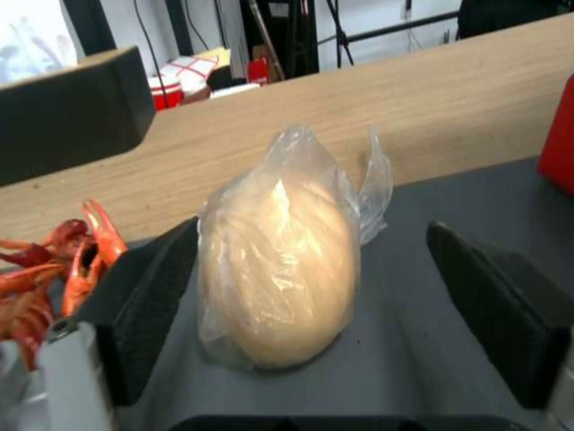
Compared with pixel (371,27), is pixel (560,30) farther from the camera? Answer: no
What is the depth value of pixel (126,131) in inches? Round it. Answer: 14
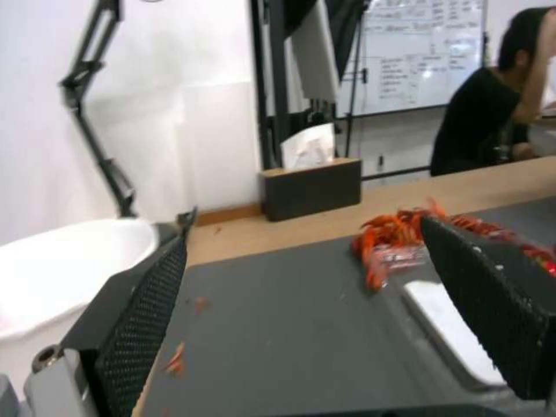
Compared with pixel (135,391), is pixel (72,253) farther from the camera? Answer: yes
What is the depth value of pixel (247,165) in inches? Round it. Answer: 26
